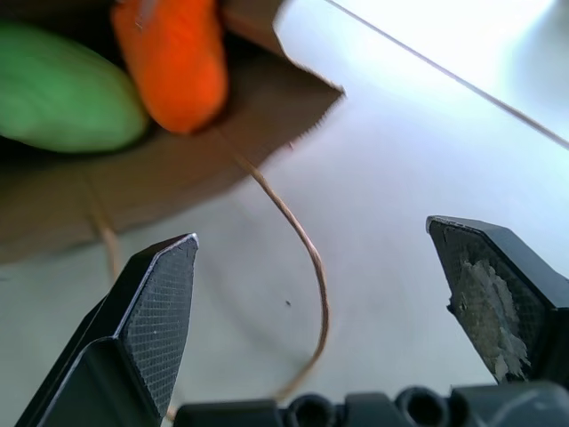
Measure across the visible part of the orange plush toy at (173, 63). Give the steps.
Real span: about 4.6 cm
Opposite edges: (129, 69), (224, 58)
Span in pixels = sqrt((224 - 129)^2 + (69 - 58)^2) = 96 px
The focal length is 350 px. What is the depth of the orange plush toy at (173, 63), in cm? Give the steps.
Depth = focal length * real span / span in pixels = 350 * 4.6 / 96 = 16.8 cm
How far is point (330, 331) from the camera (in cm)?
15.0
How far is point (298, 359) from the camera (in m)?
0.144
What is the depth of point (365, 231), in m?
0.173
